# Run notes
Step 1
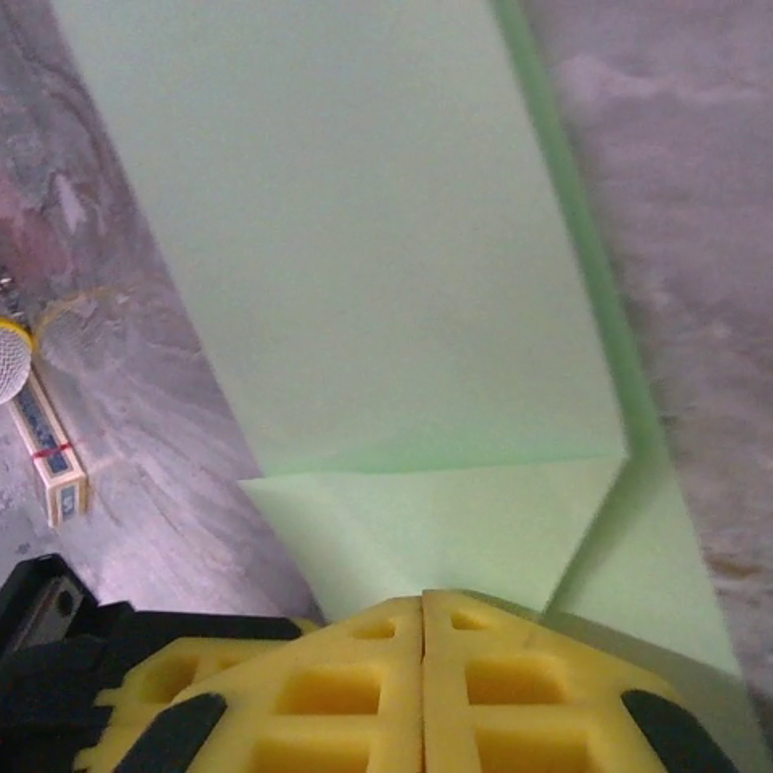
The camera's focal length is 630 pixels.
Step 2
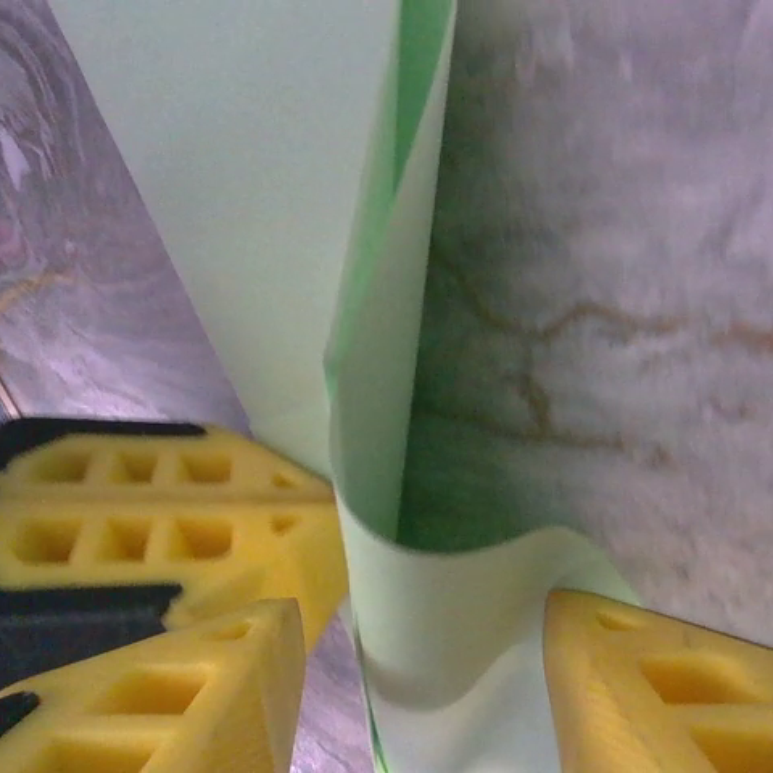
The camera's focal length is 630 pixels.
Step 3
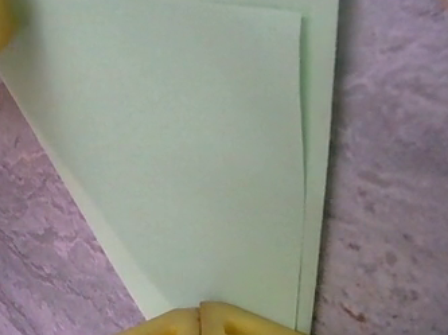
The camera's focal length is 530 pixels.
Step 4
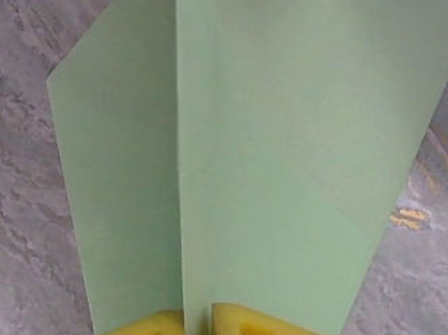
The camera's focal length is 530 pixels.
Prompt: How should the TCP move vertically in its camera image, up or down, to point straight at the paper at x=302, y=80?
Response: up

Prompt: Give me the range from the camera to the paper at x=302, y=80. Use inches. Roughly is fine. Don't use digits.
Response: five inches

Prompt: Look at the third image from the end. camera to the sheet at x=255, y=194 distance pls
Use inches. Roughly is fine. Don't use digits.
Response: four inches

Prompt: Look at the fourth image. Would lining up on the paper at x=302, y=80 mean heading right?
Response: yes

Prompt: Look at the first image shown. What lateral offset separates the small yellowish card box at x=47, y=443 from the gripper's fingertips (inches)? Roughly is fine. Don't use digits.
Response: left eight inches

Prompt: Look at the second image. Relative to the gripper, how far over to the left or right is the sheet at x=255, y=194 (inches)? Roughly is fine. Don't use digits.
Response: left one inch

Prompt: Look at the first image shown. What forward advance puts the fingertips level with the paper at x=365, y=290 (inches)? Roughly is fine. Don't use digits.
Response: one inch

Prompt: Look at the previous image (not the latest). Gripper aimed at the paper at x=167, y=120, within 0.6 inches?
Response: no

